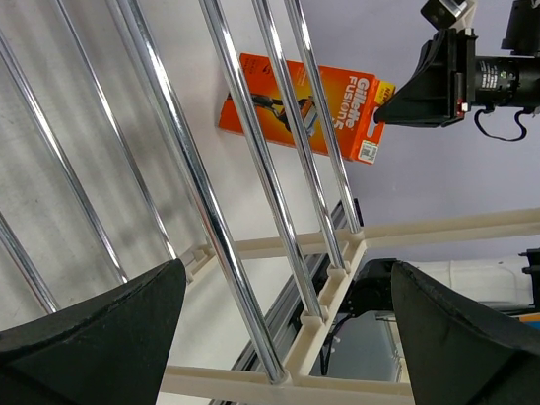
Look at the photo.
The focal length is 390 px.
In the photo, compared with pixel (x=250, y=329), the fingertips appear higher.
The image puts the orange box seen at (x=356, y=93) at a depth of 44 centimeters.
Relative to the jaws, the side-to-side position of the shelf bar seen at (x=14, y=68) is 21 centimeters to the left.
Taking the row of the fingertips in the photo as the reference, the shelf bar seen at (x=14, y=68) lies above it.
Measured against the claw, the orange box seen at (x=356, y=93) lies right.
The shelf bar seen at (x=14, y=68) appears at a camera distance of 28 centimeters.
